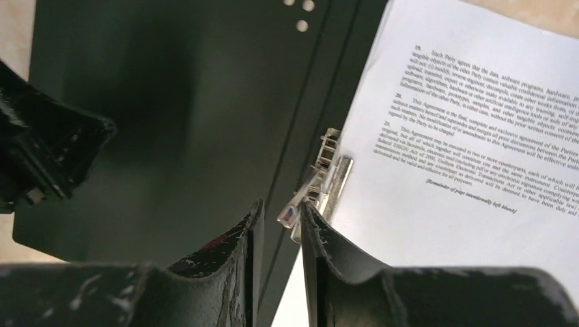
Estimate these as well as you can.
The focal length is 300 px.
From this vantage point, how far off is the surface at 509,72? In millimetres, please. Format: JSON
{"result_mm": 210}
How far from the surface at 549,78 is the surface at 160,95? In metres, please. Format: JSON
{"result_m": 0.29}
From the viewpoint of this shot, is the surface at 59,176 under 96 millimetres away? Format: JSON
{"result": false}
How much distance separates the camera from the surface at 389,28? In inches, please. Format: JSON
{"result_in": 8}
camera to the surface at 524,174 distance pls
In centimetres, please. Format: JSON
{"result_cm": 22}
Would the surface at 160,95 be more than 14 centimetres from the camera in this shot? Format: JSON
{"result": true}
